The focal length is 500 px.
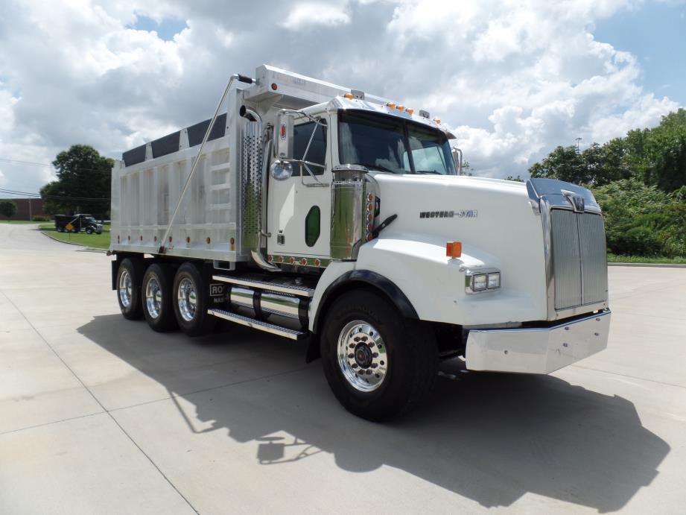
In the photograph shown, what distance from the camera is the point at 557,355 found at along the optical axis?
360 cm

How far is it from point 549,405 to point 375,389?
1806 millimetres

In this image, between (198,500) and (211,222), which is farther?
(211,222)

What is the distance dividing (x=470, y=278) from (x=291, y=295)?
2.34m

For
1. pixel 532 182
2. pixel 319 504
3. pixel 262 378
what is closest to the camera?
pixel 319 504

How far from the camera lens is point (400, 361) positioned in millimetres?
3814

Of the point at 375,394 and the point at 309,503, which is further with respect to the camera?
the point at 375,394

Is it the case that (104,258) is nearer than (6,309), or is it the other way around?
(6,309)

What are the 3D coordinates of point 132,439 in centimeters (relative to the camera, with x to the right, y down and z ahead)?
(-162, 140, 382)

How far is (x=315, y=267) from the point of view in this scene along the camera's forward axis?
513 centimetres

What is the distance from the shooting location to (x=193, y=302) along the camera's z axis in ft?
22.9

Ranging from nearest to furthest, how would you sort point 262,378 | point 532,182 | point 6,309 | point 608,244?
point 532,182 → point 262,378 → point 6,309 → point 608,244

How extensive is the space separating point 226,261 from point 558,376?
14.0 feet

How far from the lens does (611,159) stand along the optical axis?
4251 cm

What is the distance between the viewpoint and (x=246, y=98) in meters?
5.87

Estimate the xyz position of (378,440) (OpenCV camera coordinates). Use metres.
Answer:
(0.27, 1.41, 3.82)

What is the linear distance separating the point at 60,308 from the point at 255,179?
6375mm

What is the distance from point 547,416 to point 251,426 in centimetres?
258

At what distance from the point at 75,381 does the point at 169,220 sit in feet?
9.91

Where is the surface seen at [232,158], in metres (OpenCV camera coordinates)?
(-1.33, -1.19, 5.97)

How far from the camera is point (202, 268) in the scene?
677 cm

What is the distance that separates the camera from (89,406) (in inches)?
177

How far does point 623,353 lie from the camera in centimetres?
651
